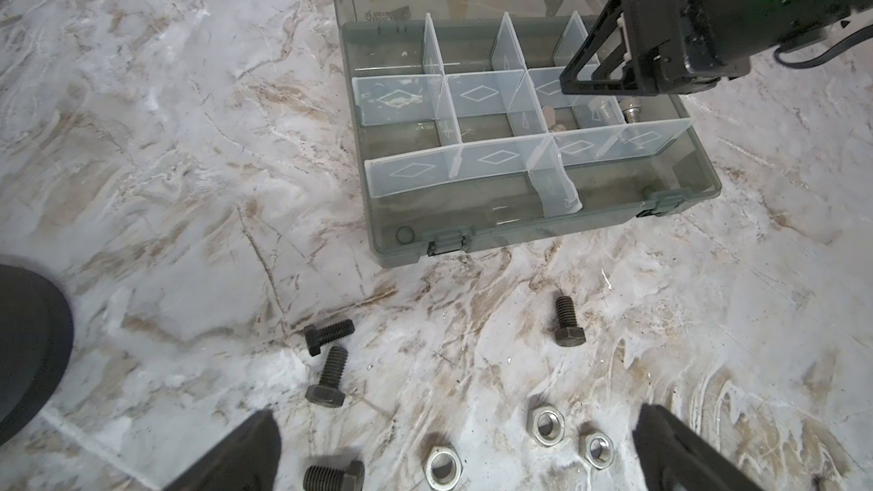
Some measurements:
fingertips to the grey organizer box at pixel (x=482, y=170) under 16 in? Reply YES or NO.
YES
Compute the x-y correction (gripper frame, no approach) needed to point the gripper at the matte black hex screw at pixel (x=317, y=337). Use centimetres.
The sideways and vertical offset from the gripper's axis to the matte black hex screw at pixel (x=317, y=337) is 9.6 cm to the left and 8.9 cm down.
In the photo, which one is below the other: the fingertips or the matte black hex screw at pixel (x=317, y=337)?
The fingertips appear below the matte black hex screw at pixel (x=317, y=337) in the photo.
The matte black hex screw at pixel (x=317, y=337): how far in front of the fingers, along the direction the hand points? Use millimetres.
For the fingertips to be even with the matte black hex screw at pixel (x=317, y=337), the arm must advance 124 mm.
